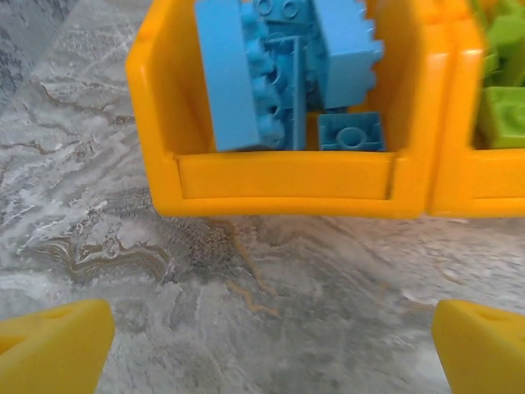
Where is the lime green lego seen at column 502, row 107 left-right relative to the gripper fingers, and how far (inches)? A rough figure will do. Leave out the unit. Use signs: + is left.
-4
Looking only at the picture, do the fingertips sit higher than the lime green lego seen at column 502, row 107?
no
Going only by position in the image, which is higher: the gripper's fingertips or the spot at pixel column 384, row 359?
the gripper's fingertips
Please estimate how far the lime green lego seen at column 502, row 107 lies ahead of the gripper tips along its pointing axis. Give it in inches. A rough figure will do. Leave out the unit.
3
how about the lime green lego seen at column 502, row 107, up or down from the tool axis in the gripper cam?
up
